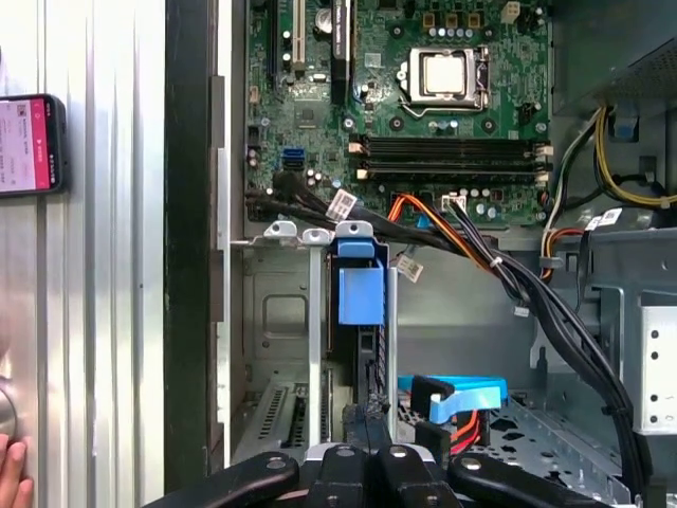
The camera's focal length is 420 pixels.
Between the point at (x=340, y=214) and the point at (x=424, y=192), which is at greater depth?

the point at (x=424, y=192)

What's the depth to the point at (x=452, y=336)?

~35.7 cm

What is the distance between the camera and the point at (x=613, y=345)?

~32.9 cm

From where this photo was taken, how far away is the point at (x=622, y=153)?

~35.4 cm

